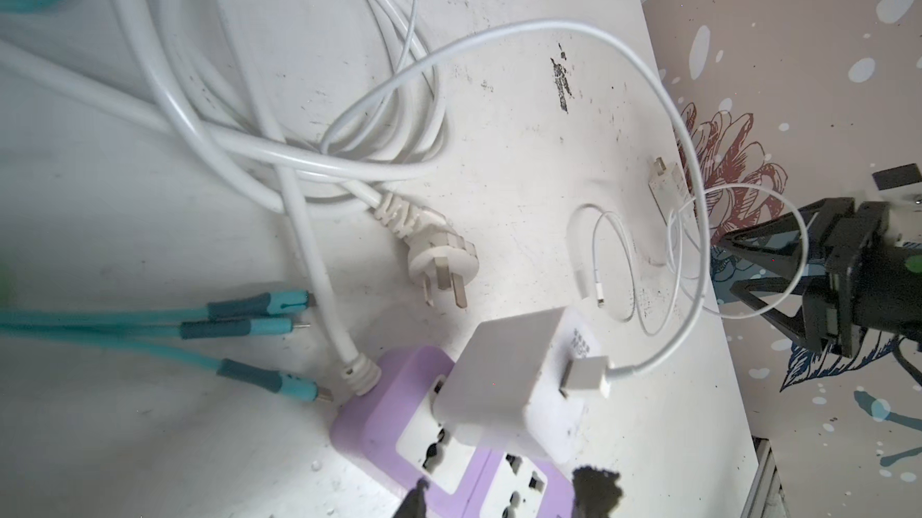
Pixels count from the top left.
> which way from the gripper is the power strip at 402,369 in the image, left or right?
Left.
> In this shot, which object is farther from the gripper's fingertips, the three-pin plug at 437,261 or the white charger at 502,375?
The three-pin plug.
> To be placed on the three-pin plug at 437,261, does the power strip at 402,369 have to go down or up in the frame?
Up.
